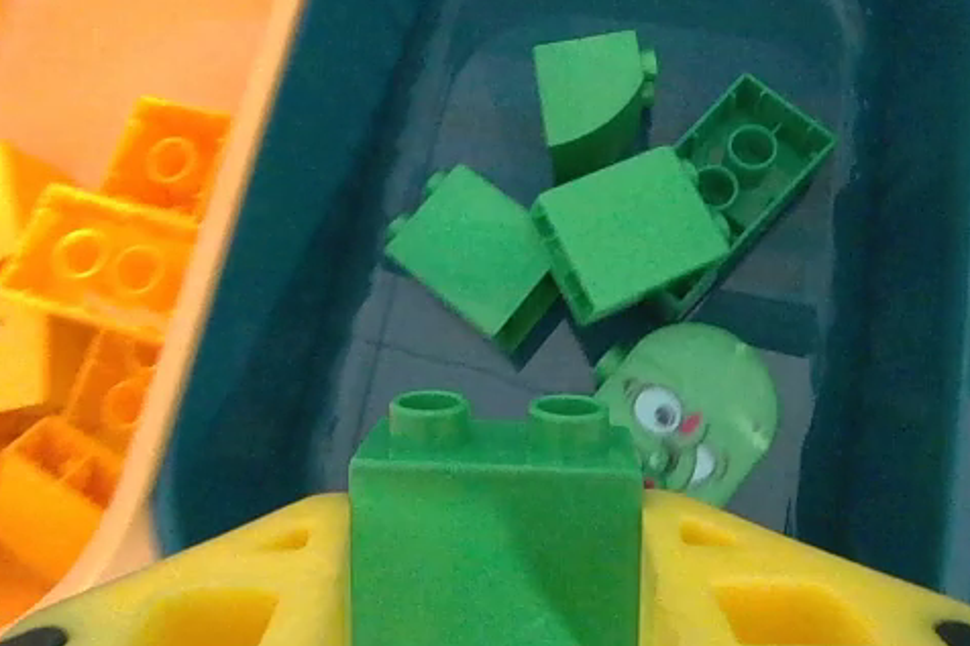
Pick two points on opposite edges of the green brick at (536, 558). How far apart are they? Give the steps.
Real size: about 2.9 cm
Edges: (351, 558), (640, 558)
Size in pixels = 640 - 351 = 289 px
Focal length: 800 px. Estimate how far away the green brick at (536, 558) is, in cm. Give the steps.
Depth = focal length * real size / size in pixels = 800 * 2.9 / 289 = 8.0 cm
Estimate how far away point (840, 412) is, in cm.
20.5
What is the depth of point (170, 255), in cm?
20.6
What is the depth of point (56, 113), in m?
0.280
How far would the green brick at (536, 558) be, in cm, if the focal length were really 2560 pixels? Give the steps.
Depth = focal length * real size / size in pixels = 2560 * 2.9 / 289 = 25.7 cm
